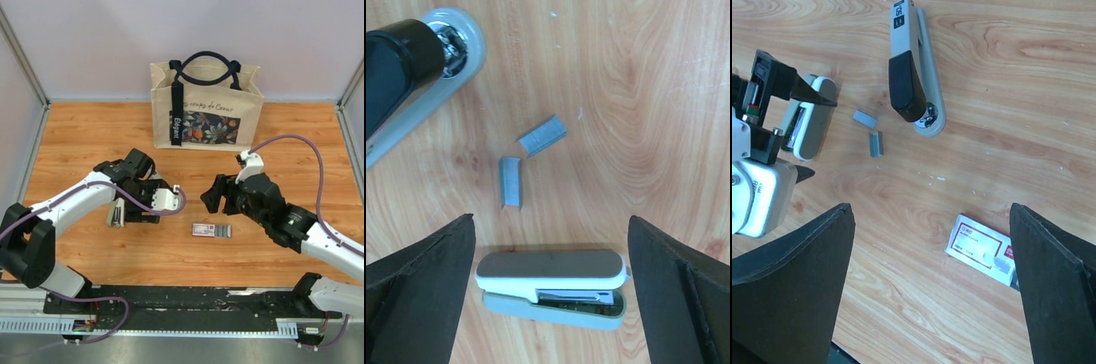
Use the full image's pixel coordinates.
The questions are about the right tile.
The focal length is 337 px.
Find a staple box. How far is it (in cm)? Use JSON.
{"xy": [982, 247], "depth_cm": 30.1}
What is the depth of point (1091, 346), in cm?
7.2
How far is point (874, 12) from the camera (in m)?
0.42
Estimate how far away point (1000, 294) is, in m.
0.30
